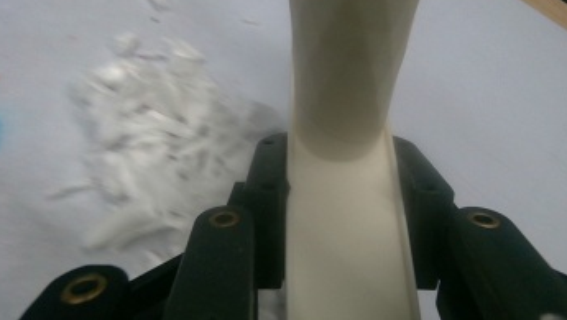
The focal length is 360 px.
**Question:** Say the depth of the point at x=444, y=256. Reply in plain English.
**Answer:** From where the picture was taken, the point at x=444, y=256 is about 7.7 centimetres away.

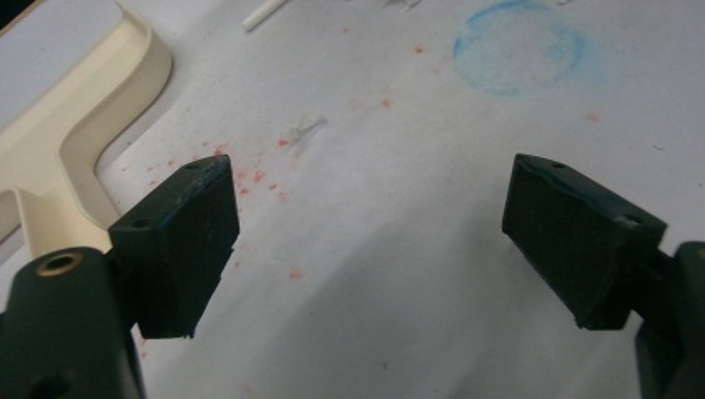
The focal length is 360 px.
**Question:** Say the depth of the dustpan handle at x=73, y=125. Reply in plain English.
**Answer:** From where the picture was taken, the dustpan handle at x=73, y=125 is about 16.7 centimetres away.

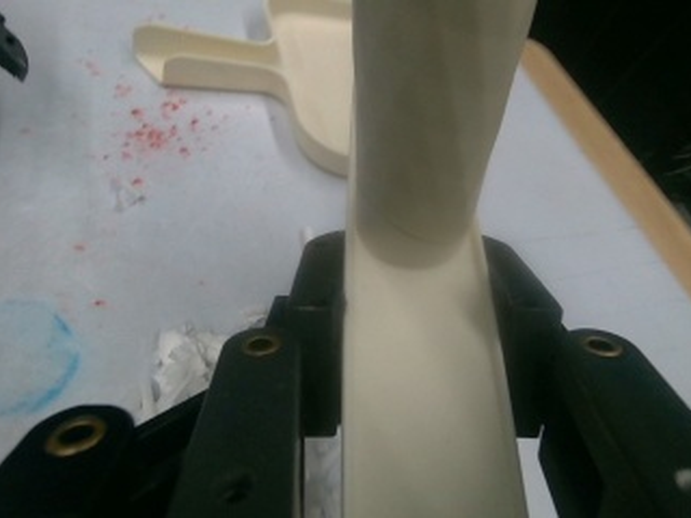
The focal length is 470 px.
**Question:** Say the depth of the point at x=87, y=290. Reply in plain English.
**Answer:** From where the picture was taken, the point at x=87, y=290 is about 19.7 centimetres away.

